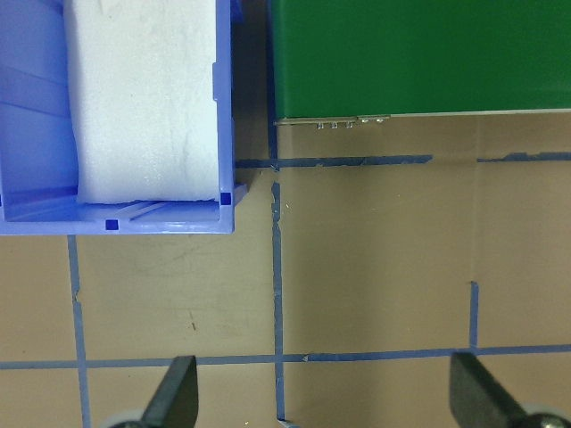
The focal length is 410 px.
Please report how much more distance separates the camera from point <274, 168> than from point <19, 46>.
roughly 0.110 meters
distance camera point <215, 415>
roughly 0.519 meters
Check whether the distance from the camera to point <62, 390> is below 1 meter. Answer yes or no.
yes
